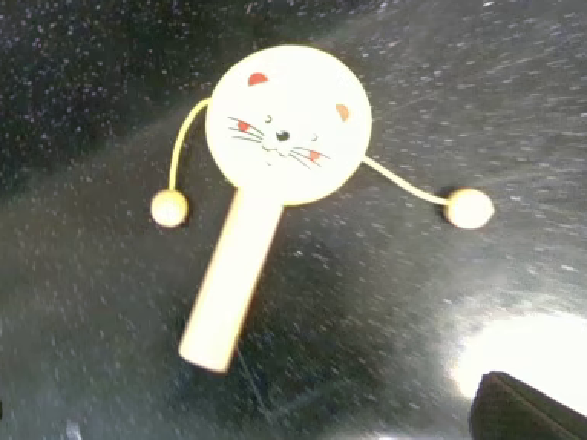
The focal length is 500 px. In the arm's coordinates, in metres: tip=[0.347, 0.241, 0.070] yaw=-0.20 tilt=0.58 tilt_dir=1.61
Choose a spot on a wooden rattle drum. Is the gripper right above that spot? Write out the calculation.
Wooden rattle drum: at (261, 201)
Spot straight below the gripper: (265, 331)
Offset right in the image: about -0.001 m
Offset up in the image: about 0.040 m
Image right, in the arm's axes = (cos(yaw), sin(yaw)) = (cos(-0.20), sin(-0.20)) = (0.980, -0.199)
Image up, in the arm's axes = (-sin(yaw), cos(yaw)) = (0.199, 0.980)
Move = offset right * image right + offset up * image up = -0.001 * (0.980, -0.199) + 0.040 * (0.199, 0.980) = (0.007, 0.039) m
Goal = tip + move = (0.347, 0.241) + (0.007, 0.039) = (0.354, 0.280) m
Length of the move = sqrt(0.007^2 + 0.039^2) = 0.040 m
Lined up (within 0.02 m)? 0.040 >= 0.02, so no
